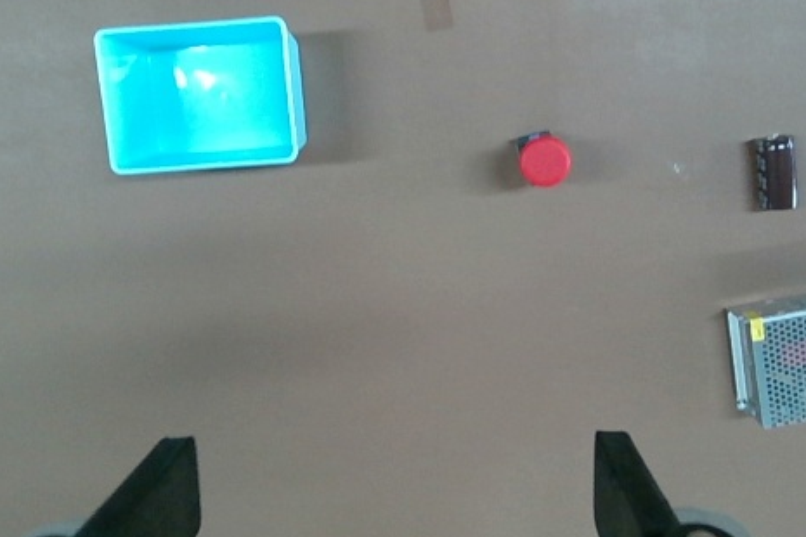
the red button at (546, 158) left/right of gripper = Right.
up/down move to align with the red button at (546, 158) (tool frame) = Up 0.06m.
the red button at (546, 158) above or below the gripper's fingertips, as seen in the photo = Above.
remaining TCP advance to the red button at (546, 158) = 0.35m.
